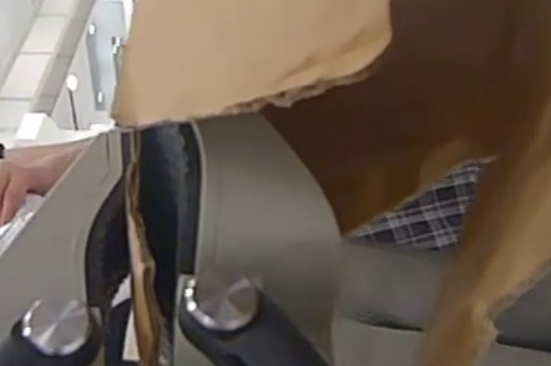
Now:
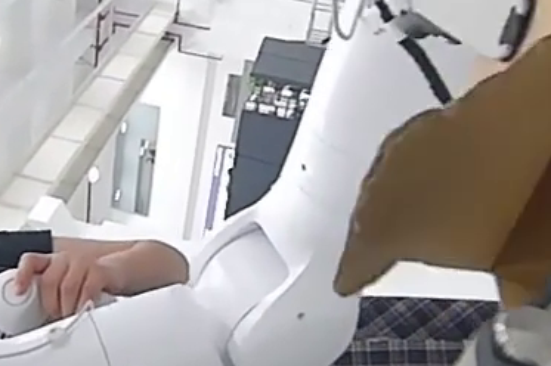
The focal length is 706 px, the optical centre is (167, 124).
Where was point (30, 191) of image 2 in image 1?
[11, 111]
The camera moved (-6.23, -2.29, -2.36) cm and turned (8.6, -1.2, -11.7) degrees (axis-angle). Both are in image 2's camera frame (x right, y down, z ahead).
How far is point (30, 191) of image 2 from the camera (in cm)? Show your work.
Match in image 1: (11, 111)
Lens distortion: small
Corrected for the turn = (11, 111) rotated by (-8.6, 1.2, 11.7) degrees = (21, 187)
Disparity in x = 21 − 30 = -9 px, too small to triangulate
Depth by eye ≈ 620.0 cm
